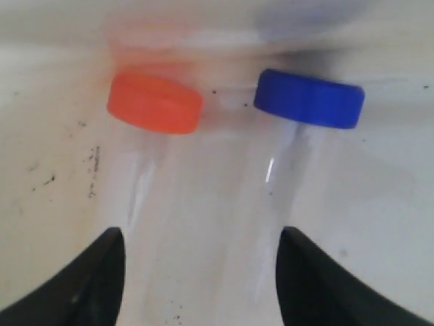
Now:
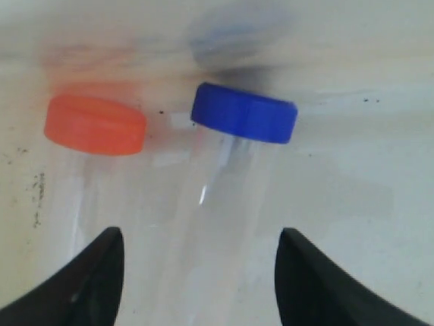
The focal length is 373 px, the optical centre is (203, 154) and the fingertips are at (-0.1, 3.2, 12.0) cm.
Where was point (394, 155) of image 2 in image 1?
out of view
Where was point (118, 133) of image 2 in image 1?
[177, 111]
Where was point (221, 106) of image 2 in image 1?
[287, 94]
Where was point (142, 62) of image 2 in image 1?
[203, 44]
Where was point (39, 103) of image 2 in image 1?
[102, 80]
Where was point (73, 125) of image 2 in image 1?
[134, 103]
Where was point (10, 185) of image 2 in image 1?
[70, 157]
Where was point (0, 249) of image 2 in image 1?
[59, 216]
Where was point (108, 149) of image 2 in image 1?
[166, 127]
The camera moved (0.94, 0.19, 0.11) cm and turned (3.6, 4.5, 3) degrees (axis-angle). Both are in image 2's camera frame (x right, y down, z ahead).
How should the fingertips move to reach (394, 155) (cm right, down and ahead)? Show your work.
Same point in image 1: out of view, so can't triangulate
Depth by eye ≈ 13.2 cm
Right of the camera = (x - centre x) × depth / focal length = (394 - 203) × 13.2 / 373 = 6.8 cm
Down from the camera = (y - centre y) × depth / focal length = (155 - 154) × 13.2 / 373 = 0.0 cm
Offset = (right, down, depth) - fingertips = (6.8, 0.0, 13.2) - (-0.1, 3.2, 12.0) = (6.9, -3.2, 1.2) cm
If I closed now, would that point be between the fingertips? no
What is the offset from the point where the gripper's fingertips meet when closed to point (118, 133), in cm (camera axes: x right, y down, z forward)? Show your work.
Same point in image 1: (177, 111)
Lens distortion: small
Corrected for the turn = (177, 111) rotated by (-3.6, -4.5, -3) degrees = (146, 137)
Parallax in x = 146 - 118 = 28 px
Pixels from centre = 146 - 203 = -57 px
Depth = (focal length × move right - pixels from centre × move ahead) / parallax = (373 × 0.94 - (-57) × 0.11) / 28 = (350.62 - (-6.27)) / 28 = 356.89 / 28 = 12.7 cm
Right of the camera = (x - centre x) × depth / focal length = (118 - 203) × 12.7 / 373 = -2.9 cm
Down from the camera = (y - centre y) × depth / focal length = (133 - 154) × 12.7 / 373 = -0.7 cm
Offset = (right, down, depth) - fingertips = (-2.9, -0.7, 12.7) - (-0.1, 3.2, 12.0) = (-2.8, -3.9, 0.7) cm
If I closed now, would that point be between the fingertips? no
